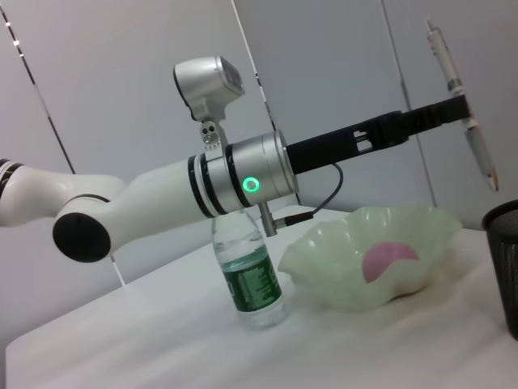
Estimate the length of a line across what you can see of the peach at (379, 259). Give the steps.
Actual span ~ 5.7 cm
Edges: (362, 268), (408, 246)
Apparent span = sqrt((408 - 362)**2 + (268 - 246)**2) = 51 px
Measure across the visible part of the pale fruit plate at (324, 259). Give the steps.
Actual span ~ 19.6 cm
Edges: (295, 283), (460, 225)
Apparent span = sqrt((460 - 295)**2 + (283 - 225)**2) = 175 px
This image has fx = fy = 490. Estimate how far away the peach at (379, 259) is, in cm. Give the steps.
Depth = focal length * actual span / apparent span = 490 * 5.7 / 51 = 54.8 cm
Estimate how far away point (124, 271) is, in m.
0.929
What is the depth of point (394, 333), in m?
0.487
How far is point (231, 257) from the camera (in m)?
0.558
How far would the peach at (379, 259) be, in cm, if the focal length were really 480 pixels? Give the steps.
Depth = focal length * actual span / apparent span = 480 * 5.7 / 51 = 53.6 cm
